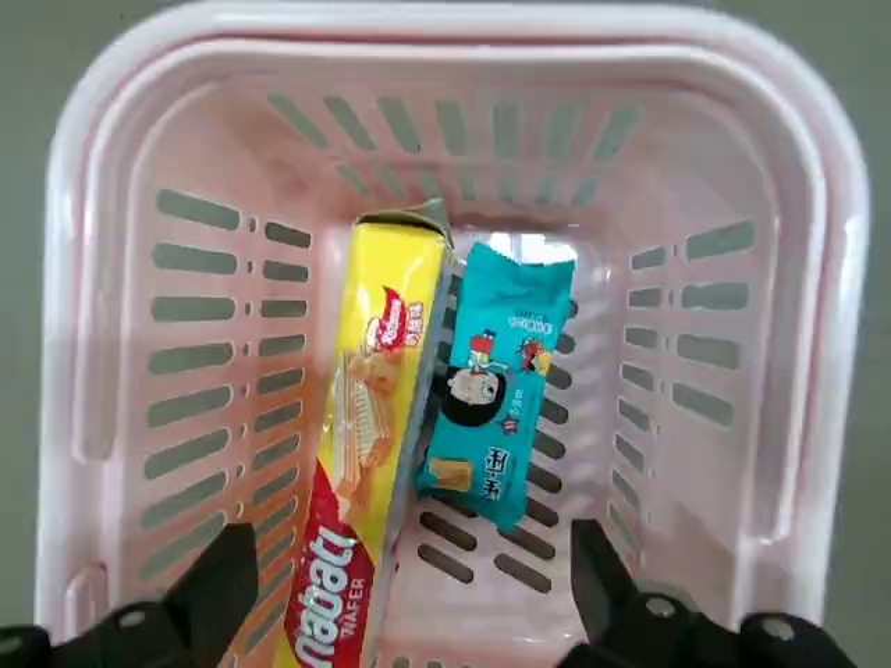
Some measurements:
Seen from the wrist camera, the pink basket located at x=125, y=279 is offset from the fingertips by 8.3 cm left.
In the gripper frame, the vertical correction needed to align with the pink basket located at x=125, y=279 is 7.1 cm up.
